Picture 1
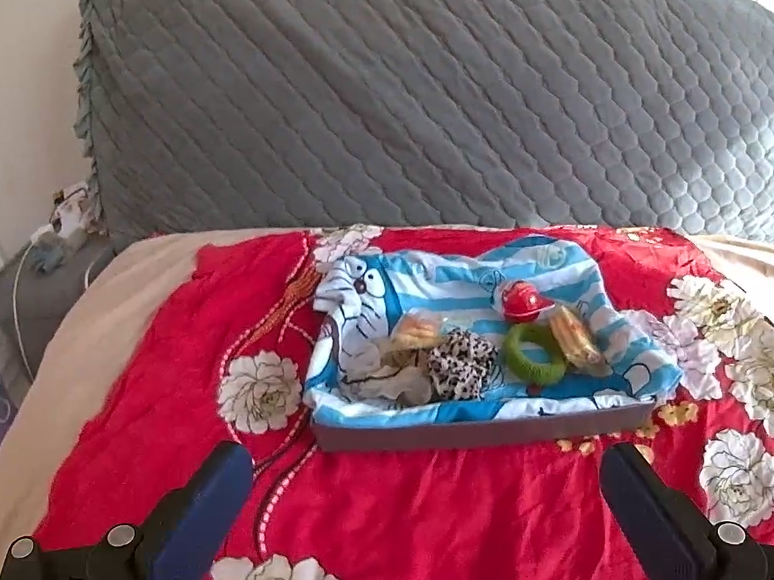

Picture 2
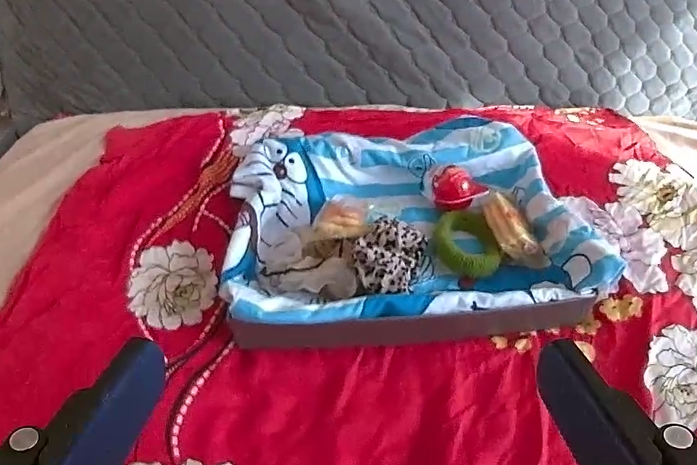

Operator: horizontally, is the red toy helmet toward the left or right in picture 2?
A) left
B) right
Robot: B)
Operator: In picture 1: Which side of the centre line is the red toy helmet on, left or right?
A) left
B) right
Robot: B)
